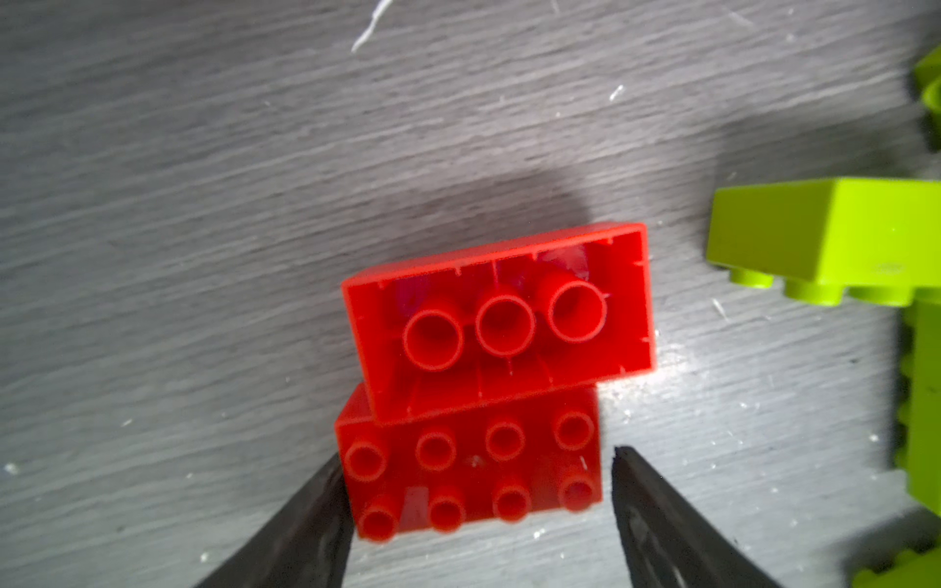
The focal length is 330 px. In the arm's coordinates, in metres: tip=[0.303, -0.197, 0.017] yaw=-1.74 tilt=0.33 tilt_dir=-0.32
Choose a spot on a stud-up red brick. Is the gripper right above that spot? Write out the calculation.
Stud-up red brick: at (468, 473)
Where the gripper would land: (479, 470)
Error right in the image ≈ -0.004 m
Error up in the image ≈ 0.010 m
Image right, in the arm's axes = (cos(yaw), sin(yaw)) = (cos(-1.74), sin(-1.74)) = (-0.168, -0.986)
Image up, in the arm's axes = (-sin(yaw), cos(yaw)) = (0.986, -0.168)
Move = error right × image right + error up × image up = -0.004 × (-0.168, -0.986) + 0.010 × (0.986, -0.168) = (0.011, 0.002) m
Target = tip + move = (0.303, -0.197) + (0.011, 0.002) = (0.314, -0.195) m
Distance to move = √(0.011² + 0.002²) = 0.011 m
Lined up (within 0.02 m)? 0.011 < 0.02, so yes
